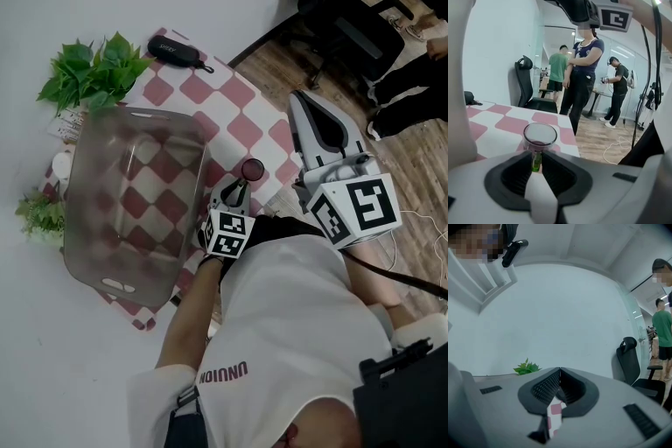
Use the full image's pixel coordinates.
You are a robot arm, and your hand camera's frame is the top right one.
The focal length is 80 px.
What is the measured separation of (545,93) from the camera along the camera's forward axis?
1413 mm

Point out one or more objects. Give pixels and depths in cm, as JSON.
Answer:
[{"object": "table", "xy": [525, 118], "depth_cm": 23.5}]

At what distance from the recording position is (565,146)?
6.86 inches

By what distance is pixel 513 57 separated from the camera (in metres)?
0.729

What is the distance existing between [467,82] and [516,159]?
585 millimetres

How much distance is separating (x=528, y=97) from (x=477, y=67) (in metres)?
0.782

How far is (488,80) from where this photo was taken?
456 millimetres

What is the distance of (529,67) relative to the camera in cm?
101.0

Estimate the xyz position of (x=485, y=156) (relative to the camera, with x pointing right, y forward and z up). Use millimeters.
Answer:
(-124, 91, -82)

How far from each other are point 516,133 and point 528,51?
59.36 inches

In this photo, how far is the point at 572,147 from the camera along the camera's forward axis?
178mm

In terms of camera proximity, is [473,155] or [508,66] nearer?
[473,155]

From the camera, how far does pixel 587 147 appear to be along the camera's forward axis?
133.7 cm

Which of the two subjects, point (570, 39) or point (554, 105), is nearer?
point (554, 105)

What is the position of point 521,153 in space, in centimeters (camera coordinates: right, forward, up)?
(-4.2, 8.0, -4.9)

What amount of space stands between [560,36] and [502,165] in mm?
3423

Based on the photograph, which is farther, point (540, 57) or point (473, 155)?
point (540, 57)

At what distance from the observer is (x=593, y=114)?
2784mm
